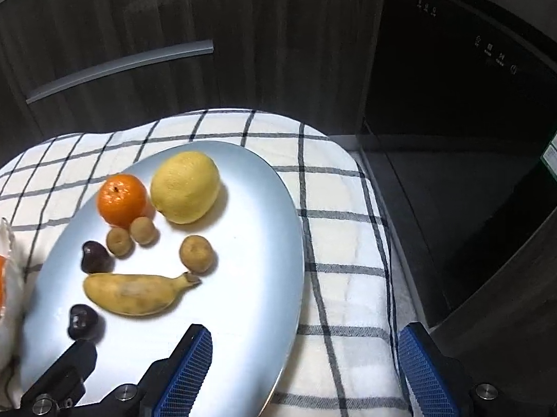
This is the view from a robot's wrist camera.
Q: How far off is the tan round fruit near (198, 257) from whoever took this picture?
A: ~22.1 cm
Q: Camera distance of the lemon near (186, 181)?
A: ~22.6 cm
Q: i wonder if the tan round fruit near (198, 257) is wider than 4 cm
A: no
